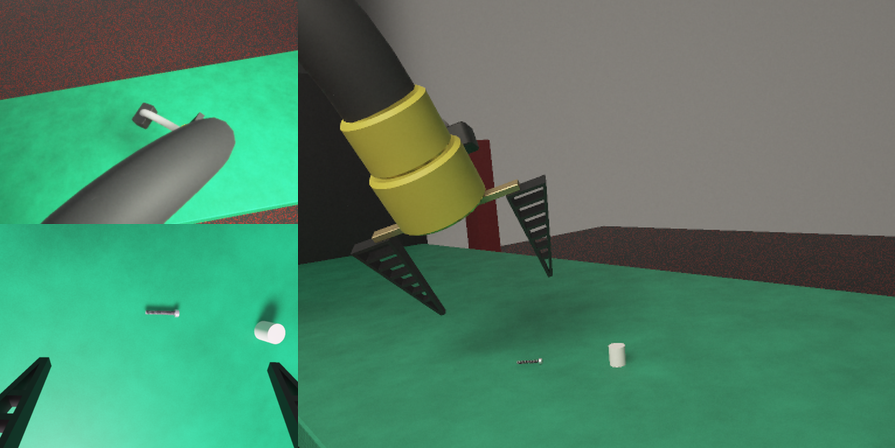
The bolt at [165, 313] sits 206 millimetres from the camera.
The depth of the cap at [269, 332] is 212 millimetres.
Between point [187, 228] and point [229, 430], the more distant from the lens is point [229, 430].
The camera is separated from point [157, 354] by 214 millimetres.
